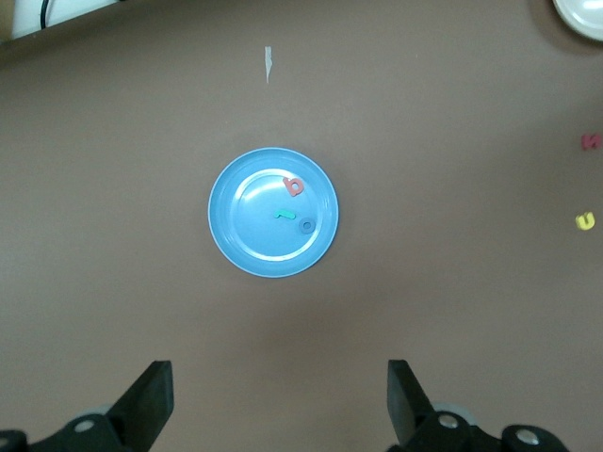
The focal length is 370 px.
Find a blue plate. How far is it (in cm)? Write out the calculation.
Position in the image: (273, 211)
Opposite edges: (208, 212), (337, 212)
Apparent size = 337 - 208 = 129 px
Real size ≈ 19.7 cm
Depth = focal length * real size / apparent size = 370 * 19.7 / 129 = 56.5 cm
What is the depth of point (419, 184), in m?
0.578
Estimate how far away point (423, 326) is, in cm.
59.8
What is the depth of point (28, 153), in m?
0.565
